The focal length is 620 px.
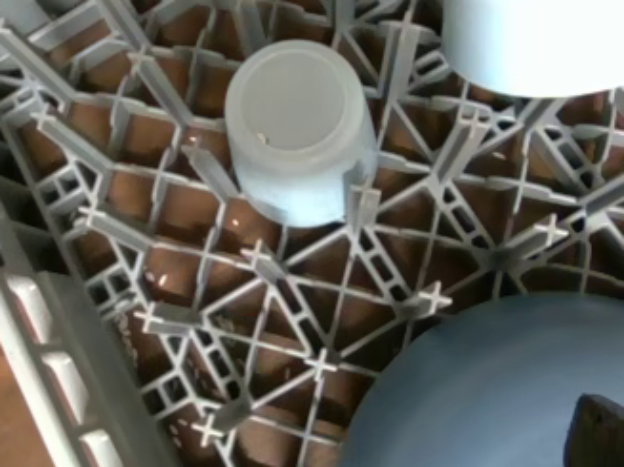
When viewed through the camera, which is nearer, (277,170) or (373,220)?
(277,170)

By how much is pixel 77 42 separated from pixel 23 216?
11.5 centimetres

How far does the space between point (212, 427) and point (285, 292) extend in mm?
79

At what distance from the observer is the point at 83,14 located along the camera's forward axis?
36.4 centimetres

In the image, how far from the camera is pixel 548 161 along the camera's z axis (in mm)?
338

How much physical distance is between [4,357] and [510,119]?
1.030 ft

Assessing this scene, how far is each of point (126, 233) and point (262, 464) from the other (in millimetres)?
142

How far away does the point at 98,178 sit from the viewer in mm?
347

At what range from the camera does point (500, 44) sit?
0.268 meters

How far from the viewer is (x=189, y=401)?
1.056 feet

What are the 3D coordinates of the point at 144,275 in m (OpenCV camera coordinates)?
(-0.095, 0.024, 0.343)

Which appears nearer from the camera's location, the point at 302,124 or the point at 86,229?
the point at 302,124

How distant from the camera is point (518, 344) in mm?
244

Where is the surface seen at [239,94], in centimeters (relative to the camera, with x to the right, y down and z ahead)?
(-3.0, -5.7, 25.2)

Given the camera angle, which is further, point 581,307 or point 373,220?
point 373,220

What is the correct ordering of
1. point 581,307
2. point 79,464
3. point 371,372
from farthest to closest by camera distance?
point 371,372 > point 581,307 > point 79,464

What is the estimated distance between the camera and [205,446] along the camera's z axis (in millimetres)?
327

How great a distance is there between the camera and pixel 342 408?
32.5 centimetres

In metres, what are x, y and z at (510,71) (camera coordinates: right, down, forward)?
(0.084, -0.069, 0.273)

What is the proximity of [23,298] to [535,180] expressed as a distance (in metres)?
0.265

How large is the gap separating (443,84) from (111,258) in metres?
0.209

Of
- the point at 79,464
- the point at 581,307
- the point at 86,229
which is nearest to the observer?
the point at 79,464

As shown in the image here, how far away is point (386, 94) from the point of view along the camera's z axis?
33.6 cm
